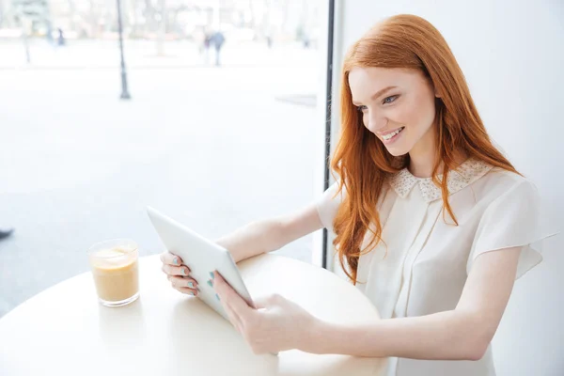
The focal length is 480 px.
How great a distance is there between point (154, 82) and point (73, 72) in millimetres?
1381

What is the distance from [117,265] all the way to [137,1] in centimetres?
466

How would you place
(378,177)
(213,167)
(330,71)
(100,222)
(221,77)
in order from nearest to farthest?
1. (378,177)
2. (330,71)
3. (100,222)
4. (213,167)
5. (221,77)

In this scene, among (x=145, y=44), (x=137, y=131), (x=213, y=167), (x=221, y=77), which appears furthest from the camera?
(x=221, y=77)

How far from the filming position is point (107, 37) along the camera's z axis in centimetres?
571

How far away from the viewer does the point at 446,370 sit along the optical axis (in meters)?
1.05

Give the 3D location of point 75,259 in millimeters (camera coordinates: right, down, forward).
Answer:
(-1135, 396, 2623)

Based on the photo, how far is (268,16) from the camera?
15.3 feet

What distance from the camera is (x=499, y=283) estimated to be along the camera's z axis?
33.3 inches

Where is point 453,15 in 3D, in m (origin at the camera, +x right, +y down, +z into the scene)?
(0.46, -0.46, 1.28)

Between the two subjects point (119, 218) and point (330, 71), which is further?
point (119, 218)

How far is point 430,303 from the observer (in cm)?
103

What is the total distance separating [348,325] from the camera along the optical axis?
0.78 m

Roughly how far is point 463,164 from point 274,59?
347 inches

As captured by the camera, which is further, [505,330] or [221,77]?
[221,77]

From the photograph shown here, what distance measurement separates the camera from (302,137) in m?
5.45

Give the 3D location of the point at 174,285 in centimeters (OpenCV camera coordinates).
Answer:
(-22, 20, 97)

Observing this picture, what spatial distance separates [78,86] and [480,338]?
775cm

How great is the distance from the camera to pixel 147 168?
4262 millimetres

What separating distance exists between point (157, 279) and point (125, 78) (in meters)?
5.73

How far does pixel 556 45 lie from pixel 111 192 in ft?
10.7

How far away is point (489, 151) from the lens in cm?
100

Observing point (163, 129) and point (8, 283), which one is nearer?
point (8, 283)
